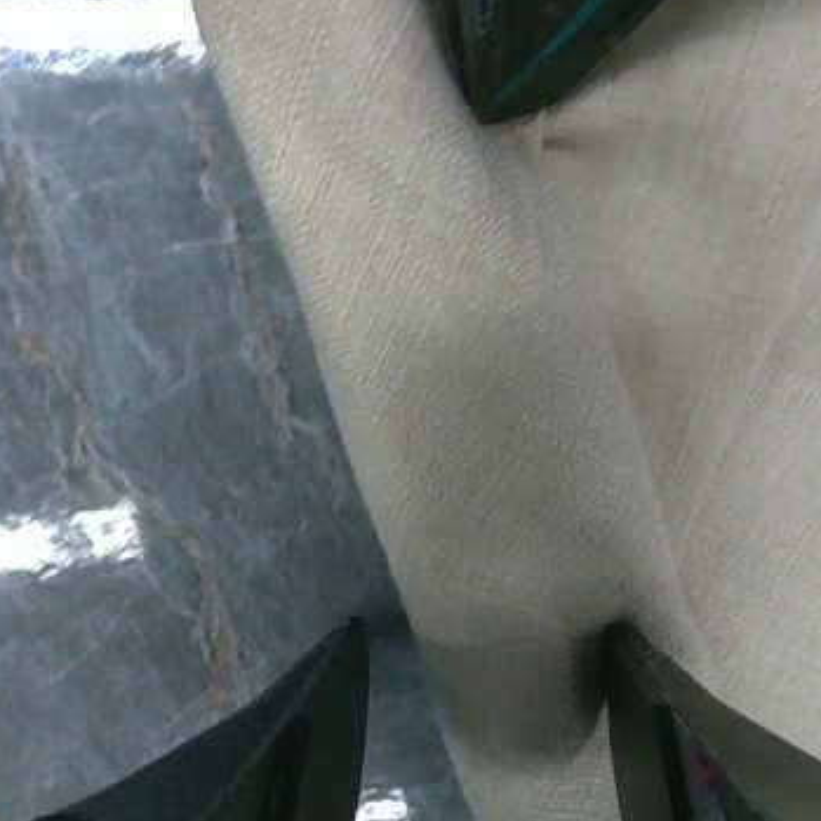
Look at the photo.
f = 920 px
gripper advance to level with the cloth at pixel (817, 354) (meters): 0.044
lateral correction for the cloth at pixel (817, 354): right
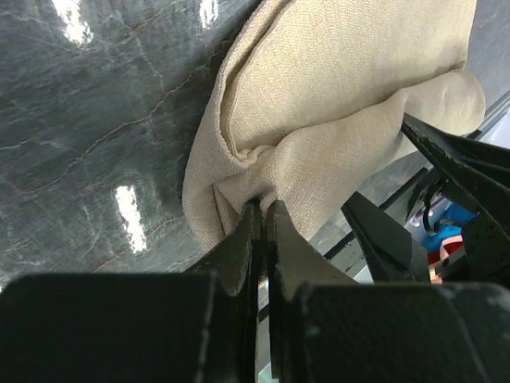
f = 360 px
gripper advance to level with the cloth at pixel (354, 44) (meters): 0.068
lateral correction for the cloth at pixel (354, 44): right
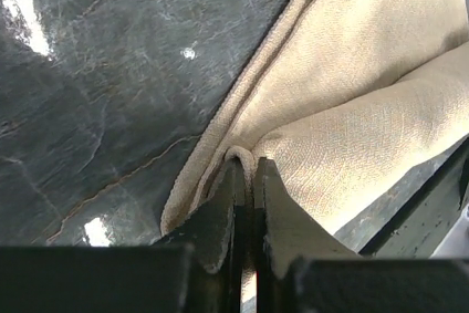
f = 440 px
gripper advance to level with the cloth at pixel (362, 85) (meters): 0.058
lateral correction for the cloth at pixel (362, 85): right
